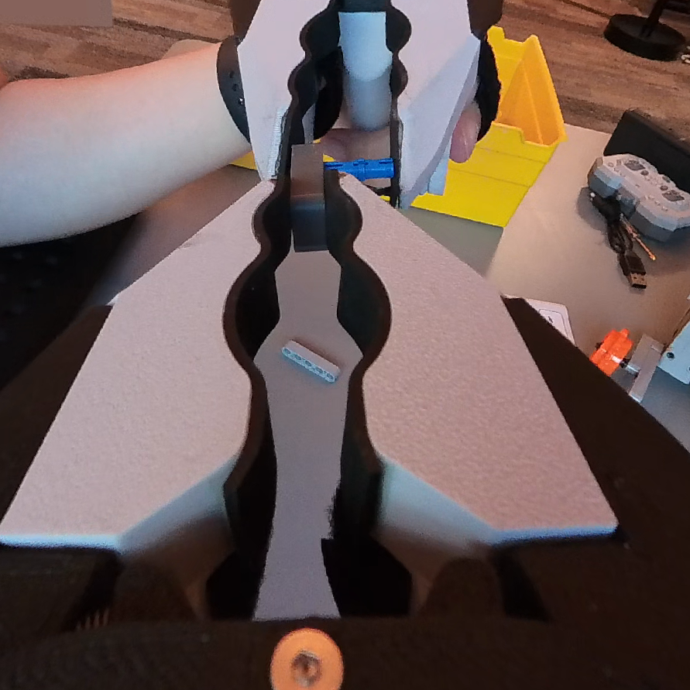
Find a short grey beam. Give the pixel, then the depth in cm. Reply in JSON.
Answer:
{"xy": [310, 363], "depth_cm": 39.9}

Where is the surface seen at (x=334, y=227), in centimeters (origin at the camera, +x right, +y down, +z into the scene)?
(-0.2, -2.6, 12.7)

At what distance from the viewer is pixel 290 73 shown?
16.8 cm

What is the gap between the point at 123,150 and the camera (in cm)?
35.0

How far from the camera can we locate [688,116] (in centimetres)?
249.5

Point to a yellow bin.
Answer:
(507, 137)

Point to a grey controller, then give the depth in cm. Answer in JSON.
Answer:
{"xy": [644, 201], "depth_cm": 55.8}

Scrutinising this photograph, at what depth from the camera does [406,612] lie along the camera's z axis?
1.064 feet

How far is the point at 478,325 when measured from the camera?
0.092 meters

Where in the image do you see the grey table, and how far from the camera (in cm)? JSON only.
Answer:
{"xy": [564, 266], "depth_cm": 52.8}

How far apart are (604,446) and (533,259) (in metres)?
0.472

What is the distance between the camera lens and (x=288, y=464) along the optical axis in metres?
0.362

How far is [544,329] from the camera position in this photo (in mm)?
93

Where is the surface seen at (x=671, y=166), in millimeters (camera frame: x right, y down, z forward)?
(319, -182, 604)

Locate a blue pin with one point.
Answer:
(358,166)

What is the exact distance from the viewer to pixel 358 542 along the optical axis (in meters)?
0.340
